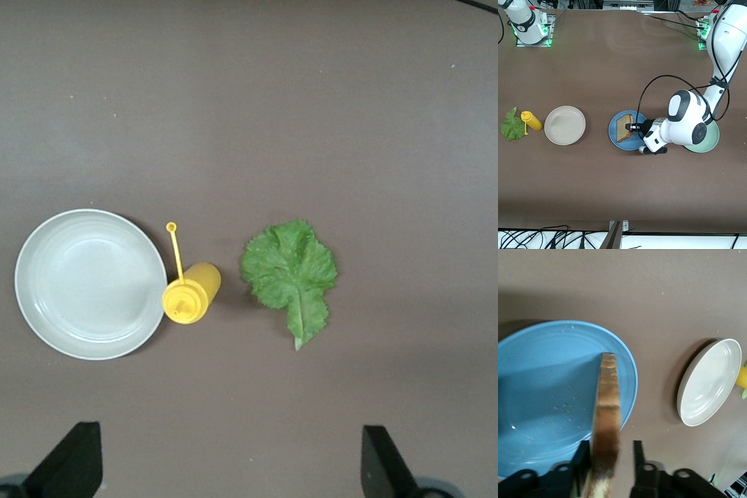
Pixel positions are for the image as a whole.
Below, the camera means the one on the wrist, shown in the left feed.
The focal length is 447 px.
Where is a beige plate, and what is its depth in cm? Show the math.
Pixel: (89, 283)
Opposite edges: (90, 209), (90, 359)
Size in pixels = 359 - 209 = 150 px
Real size ≈ 19.7 cm
Distance = focal length · real size / size in pixels = 447 · 19.7 / 150 = 58.7 cm
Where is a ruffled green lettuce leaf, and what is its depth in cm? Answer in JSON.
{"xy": [290, 272], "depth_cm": 57.4}
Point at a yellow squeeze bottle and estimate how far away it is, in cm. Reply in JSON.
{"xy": [192, 293], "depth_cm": 44.4}
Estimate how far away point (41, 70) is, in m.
0.553
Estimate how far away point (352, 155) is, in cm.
56.8
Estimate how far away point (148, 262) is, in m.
0.579
